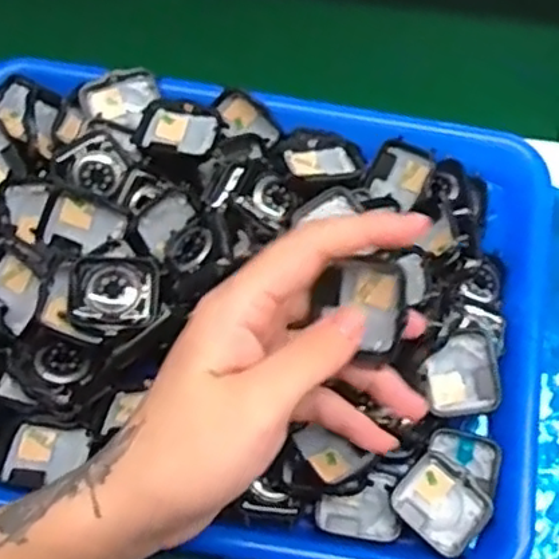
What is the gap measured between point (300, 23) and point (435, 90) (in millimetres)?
121

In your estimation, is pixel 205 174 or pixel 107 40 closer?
pixel 205 174

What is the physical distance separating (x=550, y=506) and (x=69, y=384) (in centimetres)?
24.2

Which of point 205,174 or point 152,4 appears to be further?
point 152,4

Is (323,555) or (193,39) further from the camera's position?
(193,39)

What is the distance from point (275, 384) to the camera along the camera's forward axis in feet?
0.860

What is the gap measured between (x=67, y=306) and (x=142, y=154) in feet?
0.316

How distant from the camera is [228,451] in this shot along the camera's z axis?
0.839 feet

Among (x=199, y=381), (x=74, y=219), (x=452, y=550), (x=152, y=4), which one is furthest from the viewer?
(x=152, y=4)

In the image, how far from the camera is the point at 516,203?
0.426m

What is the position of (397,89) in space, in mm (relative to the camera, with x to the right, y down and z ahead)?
(99, -158, 622)

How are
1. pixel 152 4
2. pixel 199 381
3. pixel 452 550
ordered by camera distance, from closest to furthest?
pixel 199 381, pixel 452 550, pixel 152 4

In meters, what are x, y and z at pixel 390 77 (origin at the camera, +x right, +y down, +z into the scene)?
(0.093, -0.167, 0.620)

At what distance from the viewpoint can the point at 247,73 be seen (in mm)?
640

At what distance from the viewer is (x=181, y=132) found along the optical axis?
1.392 ft

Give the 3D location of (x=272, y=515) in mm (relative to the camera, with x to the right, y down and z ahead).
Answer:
(-3, 112, 353)

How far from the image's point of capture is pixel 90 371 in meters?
0.362

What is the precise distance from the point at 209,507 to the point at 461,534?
14.2cm

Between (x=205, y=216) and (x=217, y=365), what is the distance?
140mm

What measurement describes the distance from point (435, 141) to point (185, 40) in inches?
10.67

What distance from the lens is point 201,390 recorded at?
10.34 inches

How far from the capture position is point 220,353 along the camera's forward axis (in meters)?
0.267

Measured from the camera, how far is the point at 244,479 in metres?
0.268
